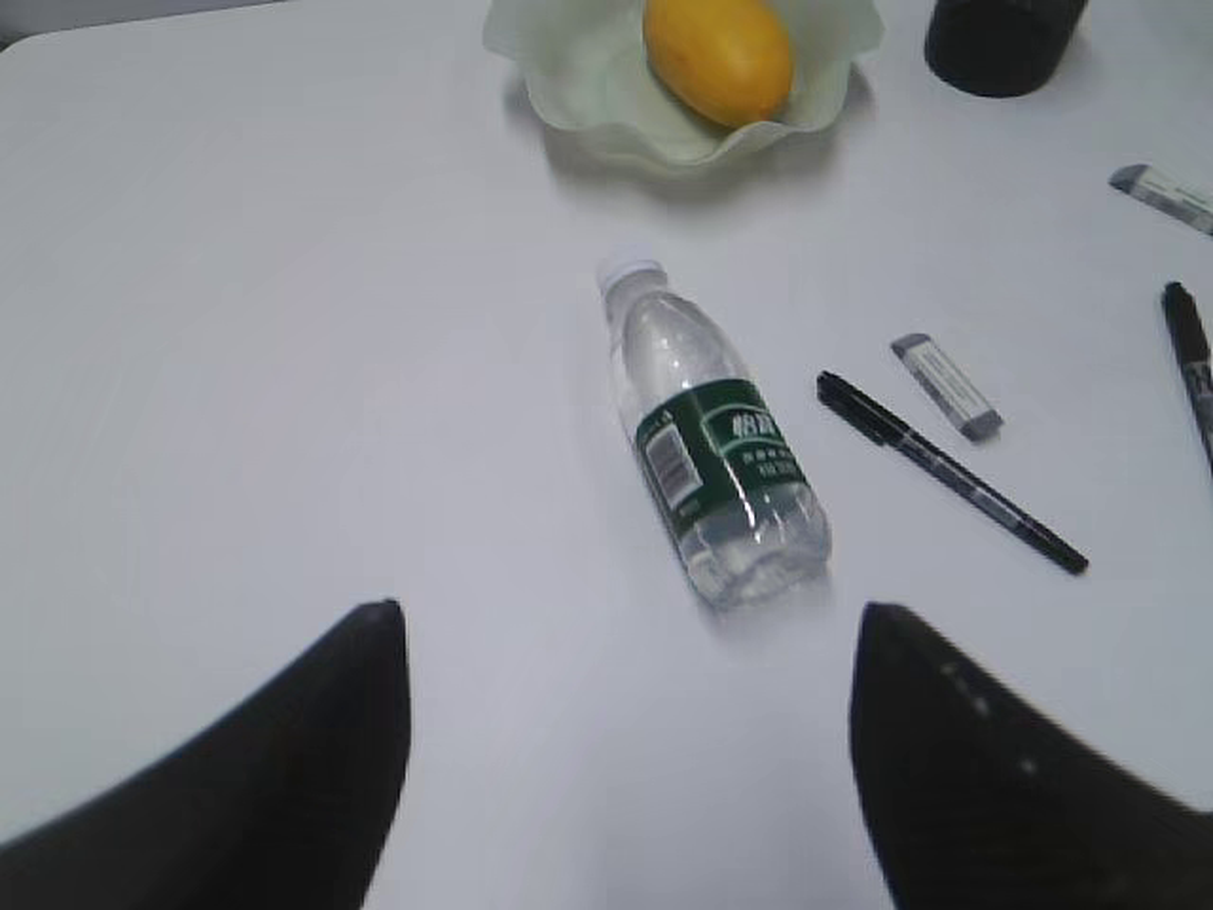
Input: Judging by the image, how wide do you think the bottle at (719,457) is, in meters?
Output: Approx. 0.056 meters
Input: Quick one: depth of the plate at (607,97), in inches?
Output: Approx. 21.1 inches
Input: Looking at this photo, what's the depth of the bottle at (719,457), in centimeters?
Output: Approx. 34.9 centimeters
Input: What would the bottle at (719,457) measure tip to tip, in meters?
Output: Approx. 0.161 meters
